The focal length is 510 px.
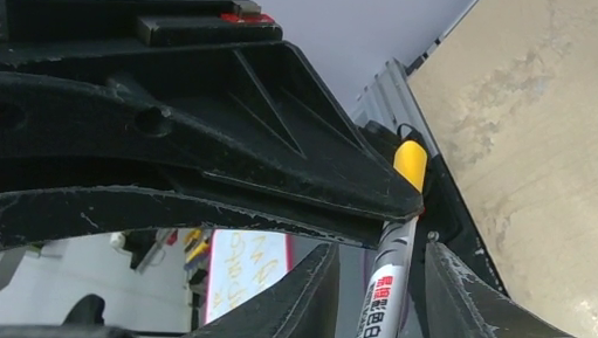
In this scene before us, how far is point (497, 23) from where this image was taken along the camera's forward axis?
66.4 centimetres

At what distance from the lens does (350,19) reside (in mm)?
814

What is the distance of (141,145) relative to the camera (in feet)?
0.493

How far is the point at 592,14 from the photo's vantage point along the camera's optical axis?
523 millimetres

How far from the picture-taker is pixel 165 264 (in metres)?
3.536

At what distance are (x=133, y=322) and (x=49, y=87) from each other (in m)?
3.139

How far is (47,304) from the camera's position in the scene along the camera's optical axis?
2.865 m

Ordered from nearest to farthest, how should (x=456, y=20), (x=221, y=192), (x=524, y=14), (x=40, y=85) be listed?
(x=40, y=85), (x=221, y=192), (x=524, y=14), (x=456, y=20)

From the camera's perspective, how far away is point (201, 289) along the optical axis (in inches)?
53.95

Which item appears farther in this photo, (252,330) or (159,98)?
(159,98)

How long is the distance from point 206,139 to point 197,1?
0.057 m

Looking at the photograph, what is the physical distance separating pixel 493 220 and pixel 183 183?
0.451 metres

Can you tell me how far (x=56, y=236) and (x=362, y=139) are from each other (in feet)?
0.321

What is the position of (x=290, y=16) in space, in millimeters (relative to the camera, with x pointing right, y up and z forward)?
(-11, 238, 806)

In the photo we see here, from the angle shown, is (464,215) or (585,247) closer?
(585,247)

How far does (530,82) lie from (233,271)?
0.684 metres

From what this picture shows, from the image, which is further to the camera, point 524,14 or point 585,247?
point 524,14

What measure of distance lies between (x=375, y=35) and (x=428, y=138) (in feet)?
0.777

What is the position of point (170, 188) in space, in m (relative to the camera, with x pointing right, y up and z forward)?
(-0.038, -0.006, 0.161)

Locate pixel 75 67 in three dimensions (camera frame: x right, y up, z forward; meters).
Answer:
(-0.059, 0.027, 0.147)

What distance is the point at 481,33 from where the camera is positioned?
688mm

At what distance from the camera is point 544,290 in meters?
0.446

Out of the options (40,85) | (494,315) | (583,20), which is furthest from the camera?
(583,20)
